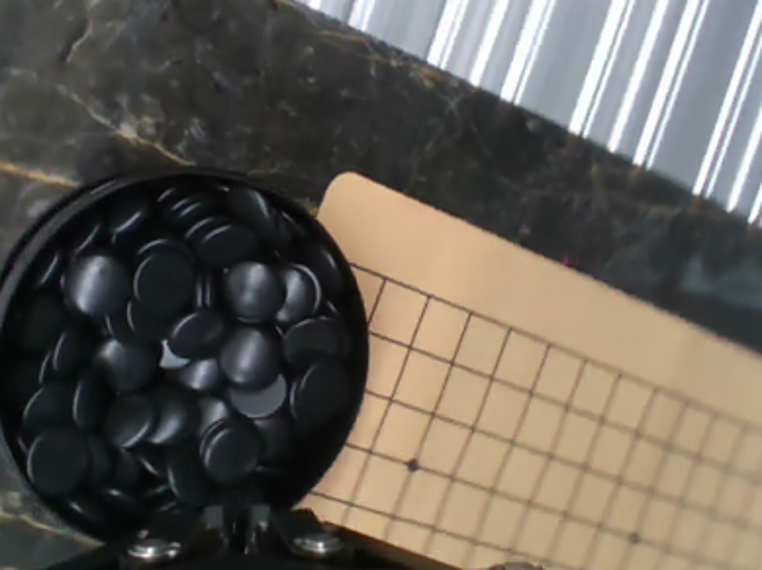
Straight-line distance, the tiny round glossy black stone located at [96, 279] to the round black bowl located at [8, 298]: 3 centimeters.
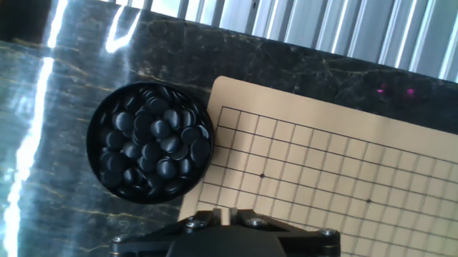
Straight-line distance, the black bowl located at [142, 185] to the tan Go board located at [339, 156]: 23 centimeters.
